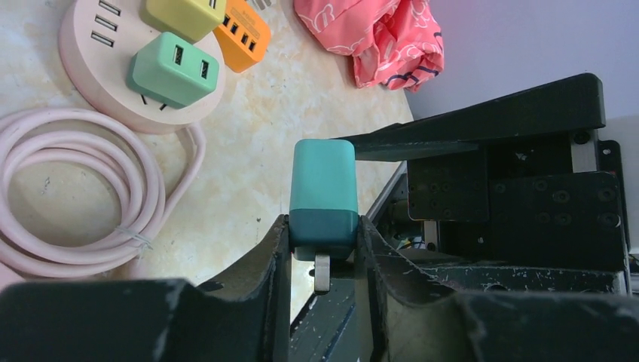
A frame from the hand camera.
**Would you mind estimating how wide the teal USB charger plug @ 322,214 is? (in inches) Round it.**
1 in

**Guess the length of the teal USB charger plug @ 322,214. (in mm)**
46 mm

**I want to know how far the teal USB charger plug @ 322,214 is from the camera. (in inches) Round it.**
5 in

